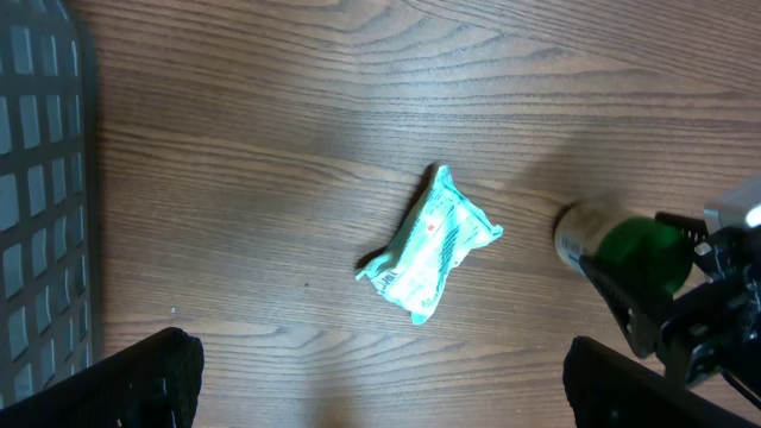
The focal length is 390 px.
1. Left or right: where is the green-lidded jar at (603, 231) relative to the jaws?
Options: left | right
right
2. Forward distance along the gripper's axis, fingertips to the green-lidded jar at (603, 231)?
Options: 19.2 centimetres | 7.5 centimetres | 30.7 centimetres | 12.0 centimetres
19.2 centimetres
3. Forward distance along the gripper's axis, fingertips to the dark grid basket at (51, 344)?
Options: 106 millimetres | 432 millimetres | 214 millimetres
106 millimetres
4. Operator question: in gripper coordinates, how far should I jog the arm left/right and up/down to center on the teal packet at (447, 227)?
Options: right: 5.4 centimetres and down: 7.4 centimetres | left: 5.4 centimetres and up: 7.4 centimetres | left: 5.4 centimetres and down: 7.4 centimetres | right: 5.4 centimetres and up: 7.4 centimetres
right: 5.4 centimetres and down: 7.4 centimetres
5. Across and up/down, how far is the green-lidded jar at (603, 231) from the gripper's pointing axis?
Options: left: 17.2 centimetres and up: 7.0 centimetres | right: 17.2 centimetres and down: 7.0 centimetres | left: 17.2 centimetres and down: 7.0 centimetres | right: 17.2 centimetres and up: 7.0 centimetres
right: 17.2 centimetres and down: 7.0 centimetres
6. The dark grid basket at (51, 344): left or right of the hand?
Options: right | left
left
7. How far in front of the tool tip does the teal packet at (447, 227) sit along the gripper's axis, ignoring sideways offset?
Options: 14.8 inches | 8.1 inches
8.1 inches
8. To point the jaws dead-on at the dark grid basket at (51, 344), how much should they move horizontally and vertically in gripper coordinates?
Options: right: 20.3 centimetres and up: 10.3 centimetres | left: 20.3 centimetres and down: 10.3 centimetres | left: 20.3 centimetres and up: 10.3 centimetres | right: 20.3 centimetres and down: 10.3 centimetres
left: 20.3 centimetres and down: 10.3 centimetres
